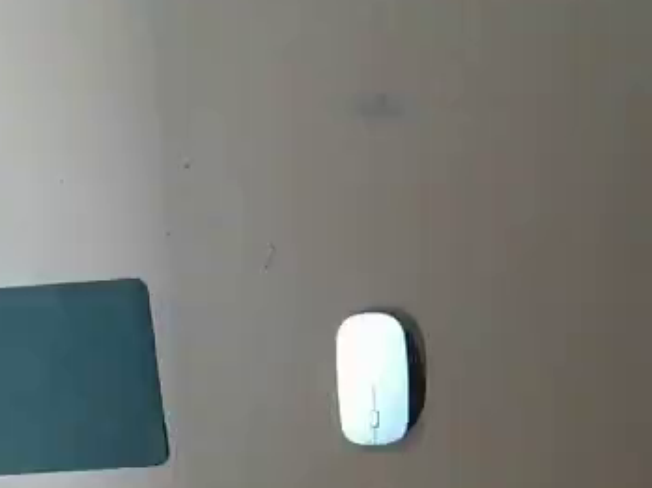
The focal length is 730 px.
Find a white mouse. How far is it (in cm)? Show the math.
Location: (370, 341)
Endpoints: (373, 313), (373, 444)
Span in the image = 444 - 313 = 131 px
True span: about 11.0 cm
Depth = focal length * true span / span in the image = 730 * 11.0 / 131 = 61.3 cm
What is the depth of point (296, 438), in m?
0.62
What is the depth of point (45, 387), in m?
0.62
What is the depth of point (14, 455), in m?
0.63
